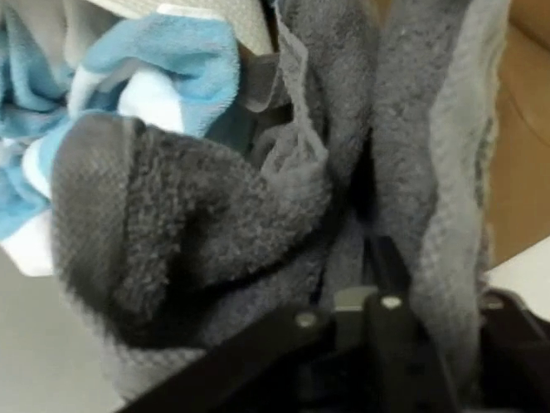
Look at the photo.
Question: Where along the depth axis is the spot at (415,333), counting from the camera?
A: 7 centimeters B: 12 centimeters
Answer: B

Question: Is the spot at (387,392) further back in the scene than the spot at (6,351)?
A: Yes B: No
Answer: B

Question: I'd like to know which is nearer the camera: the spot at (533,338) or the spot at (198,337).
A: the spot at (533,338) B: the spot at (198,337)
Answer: A

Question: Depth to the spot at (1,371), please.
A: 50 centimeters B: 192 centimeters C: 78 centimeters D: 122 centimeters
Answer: D

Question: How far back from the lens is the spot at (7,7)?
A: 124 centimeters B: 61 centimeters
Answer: B

